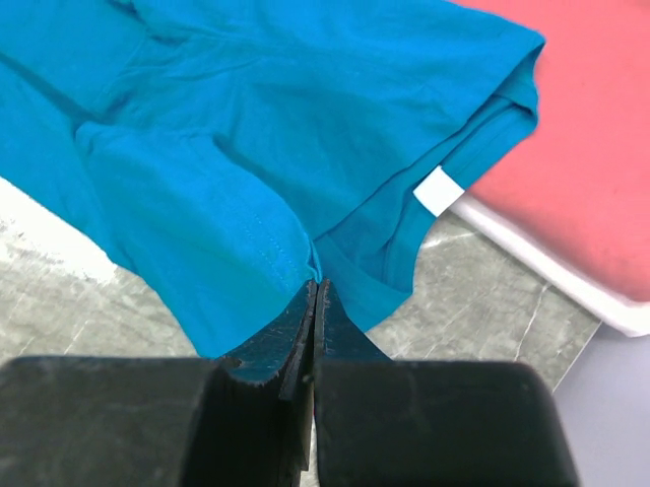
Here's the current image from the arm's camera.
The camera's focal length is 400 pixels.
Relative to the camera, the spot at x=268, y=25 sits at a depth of 26.4 centimetres.
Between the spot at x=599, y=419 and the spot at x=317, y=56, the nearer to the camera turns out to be the spot at x=317, y=56.
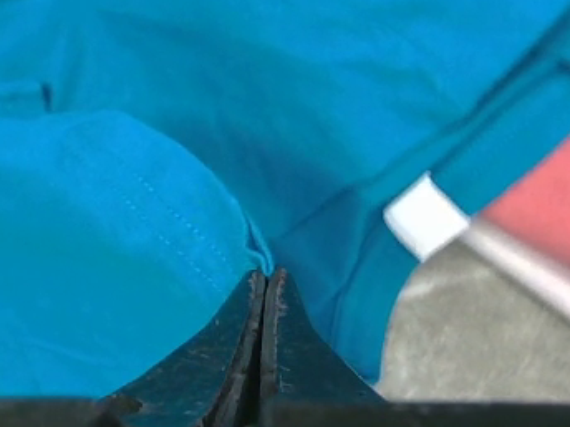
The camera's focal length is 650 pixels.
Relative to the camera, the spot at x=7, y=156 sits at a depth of 22.3 centimetres.
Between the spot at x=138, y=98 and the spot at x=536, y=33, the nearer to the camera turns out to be the spot at x=536, y=33.
